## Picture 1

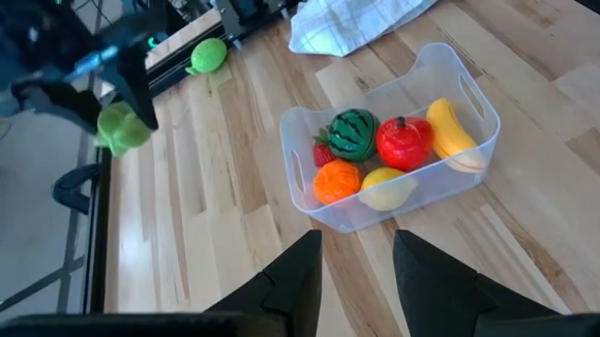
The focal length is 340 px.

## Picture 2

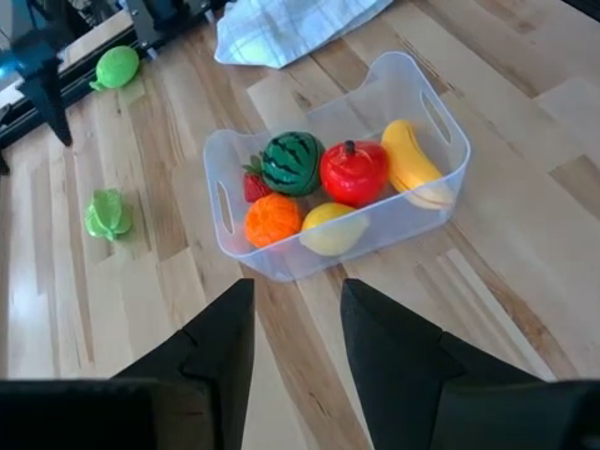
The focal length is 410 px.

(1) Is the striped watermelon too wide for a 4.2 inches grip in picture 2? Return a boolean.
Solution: false
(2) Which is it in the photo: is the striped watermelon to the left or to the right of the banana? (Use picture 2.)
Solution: left
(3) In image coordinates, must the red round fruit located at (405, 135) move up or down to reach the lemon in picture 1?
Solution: down
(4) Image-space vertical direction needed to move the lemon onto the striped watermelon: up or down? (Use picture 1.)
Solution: up
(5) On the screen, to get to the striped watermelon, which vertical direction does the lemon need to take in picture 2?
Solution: up
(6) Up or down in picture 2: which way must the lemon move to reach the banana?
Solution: up
